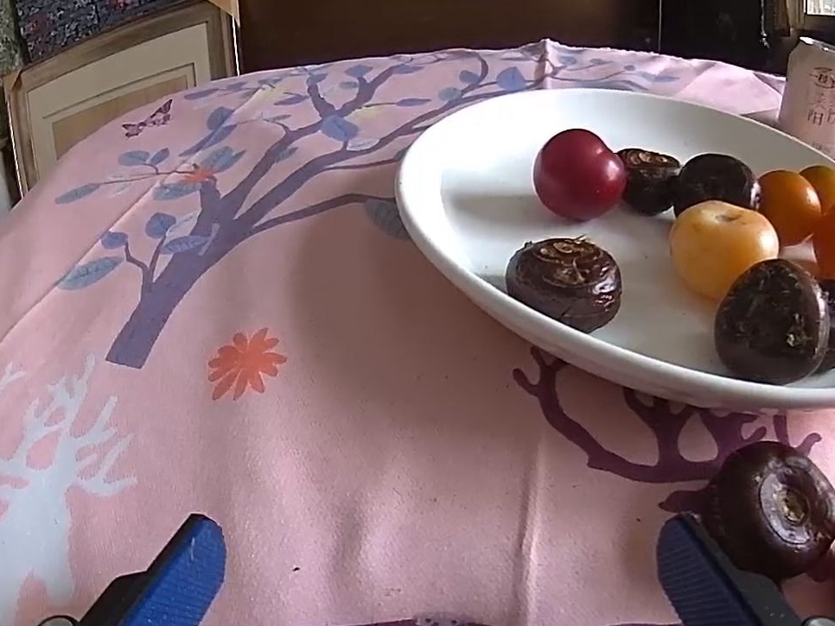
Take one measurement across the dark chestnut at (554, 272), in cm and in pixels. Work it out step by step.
Real span ≈ 3.8 cm
Edges: (515, 254), (620, 302)
Span in pixels = √((620 − 515)² + (302 − 254)²) = 115 px
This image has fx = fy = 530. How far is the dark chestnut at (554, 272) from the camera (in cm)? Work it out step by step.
Distance from the camera = focal length × real span ÷ span in pixels = 530 × 3.8 ÷ 115 = 17.5 cm
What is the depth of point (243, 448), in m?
0.163
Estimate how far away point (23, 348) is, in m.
0.202
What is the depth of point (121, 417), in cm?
17.4
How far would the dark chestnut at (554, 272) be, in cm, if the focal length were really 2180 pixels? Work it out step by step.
Distance from the camera = focal length × real span ÷ span in pixels = 2180 × 3.8 ÷ 115 = 72.0 cm
